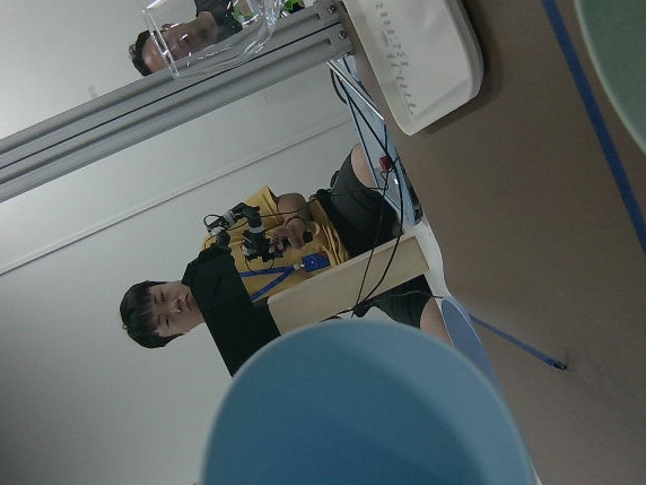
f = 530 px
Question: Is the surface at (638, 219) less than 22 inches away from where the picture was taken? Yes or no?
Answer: yes

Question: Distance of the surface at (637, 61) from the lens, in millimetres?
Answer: 155 millimetres

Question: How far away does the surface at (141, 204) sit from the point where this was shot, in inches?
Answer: 96.3 inches

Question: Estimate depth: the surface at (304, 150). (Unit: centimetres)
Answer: 251.0 centimetres

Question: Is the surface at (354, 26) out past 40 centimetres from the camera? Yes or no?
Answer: yes

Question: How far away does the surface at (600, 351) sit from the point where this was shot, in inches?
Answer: 14.6 inches

